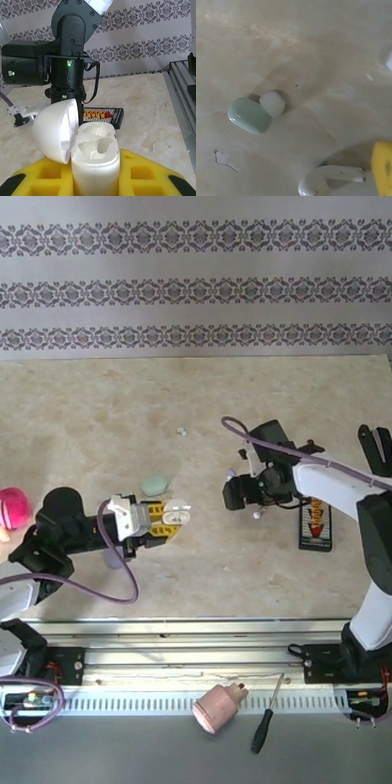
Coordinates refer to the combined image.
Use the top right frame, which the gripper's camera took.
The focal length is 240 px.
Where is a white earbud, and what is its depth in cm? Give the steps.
Position in the image: (322, 185)
Edge pixels: (299, 194), (355, 167)
Size in the image = √((355 - 299)² + (194 - 167)²) = 62 px
Real size ≈ 3.1 cm
Depth = focal length × real size / size in the image = 240 × 3.1 / 62 = 12.0 cm
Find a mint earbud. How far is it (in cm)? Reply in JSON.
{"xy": [251, 116], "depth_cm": 11.0}
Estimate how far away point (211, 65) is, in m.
0.126
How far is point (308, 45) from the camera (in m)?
0.114
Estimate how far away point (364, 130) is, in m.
0.114
